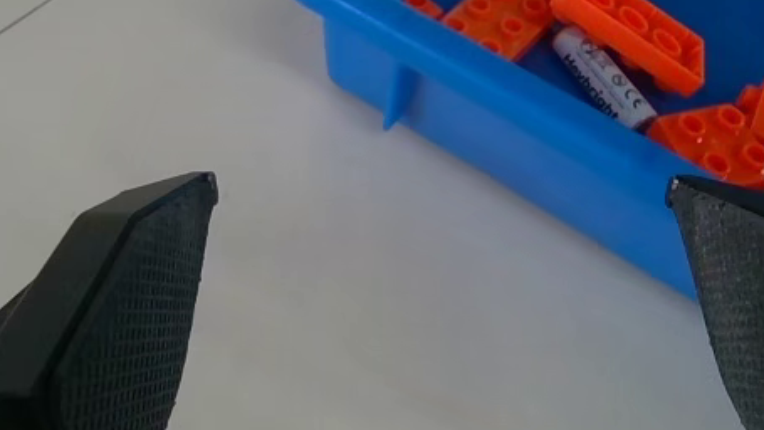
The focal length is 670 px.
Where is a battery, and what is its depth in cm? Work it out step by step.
Location: (615, 96)
Endpoints: (558, 33), (642, 125)
Size in the image = sqrt((642 - 558)**2 + (125 - 33)**2) = 125 px
Real size ~ 4.5 cm
Depth = focal length * real size / size in the image = 670 * 4.5 / 125 = 24.1 cm
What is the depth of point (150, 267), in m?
0.077
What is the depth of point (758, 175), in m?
0.204
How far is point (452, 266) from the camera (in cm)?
20.2
